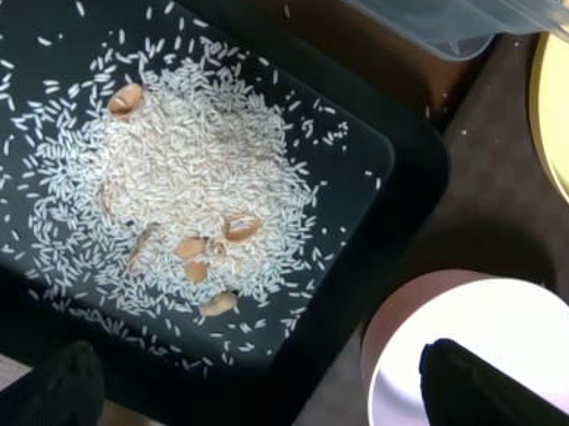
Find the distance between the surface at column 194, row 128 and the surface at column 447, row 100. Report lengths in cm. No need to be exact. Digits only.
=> 14
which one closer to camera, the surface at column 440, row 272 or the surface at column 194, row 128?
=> surface at column 194, row 128
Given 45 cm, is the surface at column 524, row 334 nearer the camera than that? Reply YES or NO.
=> YES
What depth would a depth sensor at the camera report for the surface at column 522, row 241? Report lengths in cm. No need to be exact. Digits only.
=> 29
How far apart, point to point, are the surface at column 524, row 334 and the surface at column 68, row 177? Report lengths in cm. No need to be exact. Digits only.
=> 26
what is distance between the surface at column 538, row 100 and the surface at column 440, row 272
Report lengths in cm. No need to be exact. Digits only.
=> 11
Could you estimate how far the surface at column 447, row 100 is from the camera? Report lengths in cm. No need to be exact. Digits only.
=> 26
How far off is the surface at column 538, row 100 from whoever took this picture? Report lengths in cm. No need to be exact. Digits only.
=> 26
